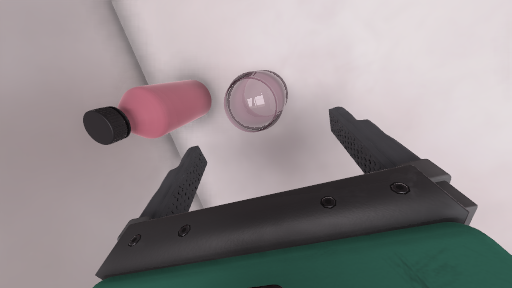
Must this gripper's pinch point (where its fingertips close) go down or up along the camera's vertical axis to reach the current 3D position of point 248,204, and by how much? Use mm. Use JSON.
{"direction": "down", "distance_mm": 27}

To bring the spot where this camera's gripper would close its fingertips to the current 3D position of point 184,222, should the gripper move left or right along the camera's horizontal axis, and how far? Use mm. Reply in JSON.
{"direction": "left", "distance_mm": 33}

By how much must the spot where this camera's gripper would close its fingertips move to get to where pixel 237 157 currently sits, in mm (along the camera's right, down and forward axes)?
(-35, 26, 131)

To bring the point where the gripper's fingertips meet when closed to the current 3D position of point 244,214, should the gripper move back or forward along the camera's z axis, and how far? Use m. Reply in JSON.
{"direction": "back", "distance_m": 0.090}

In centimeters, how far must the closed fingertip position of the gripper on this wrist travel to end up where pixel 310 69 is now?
11.7

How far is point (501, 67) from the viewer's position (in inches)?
6.77

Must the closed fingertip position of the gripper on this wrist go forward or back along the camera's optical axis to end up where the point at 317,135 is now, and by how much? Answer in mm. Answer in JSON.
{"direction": "forward", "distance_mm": 87}

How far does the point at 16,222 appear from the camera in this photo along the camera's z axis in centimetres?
13.7

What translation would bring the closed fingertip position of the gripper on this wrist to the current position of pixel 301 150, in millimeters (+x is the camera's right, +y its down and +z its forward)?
(58, 14, 101)

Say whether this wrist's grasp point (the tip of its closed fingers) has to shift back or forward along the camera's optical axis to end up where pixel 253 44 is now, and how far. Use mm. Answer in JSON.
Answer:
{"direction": "forward", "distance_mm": 62}

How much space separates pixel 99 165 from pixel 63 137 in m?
0.040

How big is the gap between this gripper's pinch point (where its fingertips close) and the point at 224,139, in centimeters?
13.5

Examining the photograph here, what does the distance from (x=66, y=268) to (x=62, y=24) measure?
23.4cm

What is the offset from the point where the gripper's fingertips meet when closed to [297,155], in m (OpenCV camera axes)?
(0.054, 0.022, 0.105)

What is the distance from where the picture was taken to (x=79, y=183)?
176 mm

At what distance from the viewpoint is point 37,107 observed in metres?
0.157

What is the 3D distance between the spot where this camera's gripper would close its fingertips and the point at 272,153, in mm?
117

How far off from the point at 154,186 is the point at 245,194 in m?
0.140

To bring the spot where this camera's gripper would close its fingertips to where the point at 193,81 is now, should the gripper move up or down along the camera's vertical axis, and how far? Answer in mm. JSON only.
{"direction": "up", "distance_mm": 77}

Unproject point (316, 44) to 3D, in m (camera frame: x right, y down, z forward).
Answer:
(0.067, -0.111, 0.200)
